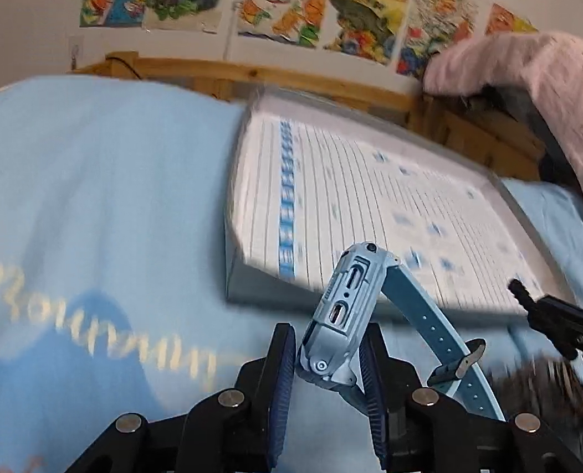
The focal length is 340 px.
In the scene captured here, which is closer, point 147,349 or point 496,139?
point 147,349

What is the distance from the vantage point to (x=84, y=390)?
12.3cm

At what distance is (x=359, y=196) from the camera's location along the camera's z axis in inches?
11.94

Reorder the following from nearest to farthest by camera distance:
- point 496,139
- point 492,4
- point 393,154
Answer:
1. point 393,154
2. point 496,139
3. point 492,4

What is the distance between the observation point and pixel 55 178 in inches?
7.07

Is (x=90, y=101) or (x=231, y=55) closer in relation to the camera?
(x=90, y=101)

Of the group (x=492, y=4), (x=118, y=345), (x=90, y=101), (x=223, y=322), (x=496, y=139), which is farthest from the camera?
(x=492, y=4)

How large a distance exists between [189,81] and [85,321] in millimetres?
988

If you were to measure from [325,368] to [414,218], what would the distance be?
24.6 cm

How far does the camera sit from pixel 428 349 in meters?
0.221

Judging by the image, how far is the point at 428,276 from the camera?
0.262 meters

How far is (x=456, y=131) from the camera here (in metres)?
0.966

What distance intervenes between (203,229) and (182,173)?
50 mm

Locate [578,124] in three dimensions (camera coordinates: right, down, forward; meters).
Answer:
(0.520, -0.215, 0.435)

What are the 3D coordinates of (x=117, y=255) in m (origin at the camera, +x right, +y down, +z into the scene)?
(-0.103, 0.010, 0.182)

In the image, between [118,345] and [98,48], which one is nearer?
[118,345]

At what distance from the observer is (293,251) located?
23.7cm

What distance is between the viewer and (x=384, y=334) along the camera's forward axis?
0.220 metres

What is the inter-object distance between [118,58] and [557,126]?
3.798 feet

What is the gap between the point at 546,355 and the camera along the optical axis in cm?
22.3

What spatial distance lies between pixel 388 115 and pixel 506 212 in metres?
0.804

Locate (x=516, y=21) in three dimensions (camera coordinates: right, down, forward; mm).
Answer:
(836, -851, 906)

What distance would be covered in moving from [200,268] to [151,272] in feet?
0.107
